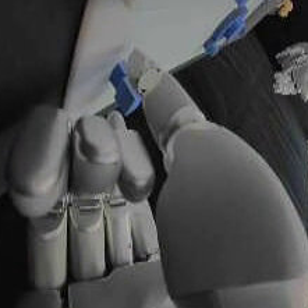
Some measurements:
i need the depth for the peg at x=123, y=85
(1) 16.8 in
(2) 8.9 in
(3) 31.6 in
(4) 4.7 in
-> (4)
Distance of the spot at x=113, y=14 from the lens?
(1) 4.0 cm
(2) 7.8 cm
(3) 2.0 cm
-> (2)
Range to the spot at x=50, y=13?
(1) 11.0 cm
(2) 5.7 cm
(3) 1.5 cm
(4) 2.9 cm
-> (2)
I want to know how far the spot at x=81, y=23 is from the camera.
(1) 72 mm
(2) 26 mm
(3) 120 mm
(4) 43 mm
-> (1)
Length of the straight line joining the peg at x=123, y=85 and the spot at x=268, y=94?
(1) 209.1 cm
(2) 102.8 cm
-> (1)
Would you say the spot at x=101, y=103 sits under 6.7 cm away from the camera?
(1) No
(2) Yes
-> (1)
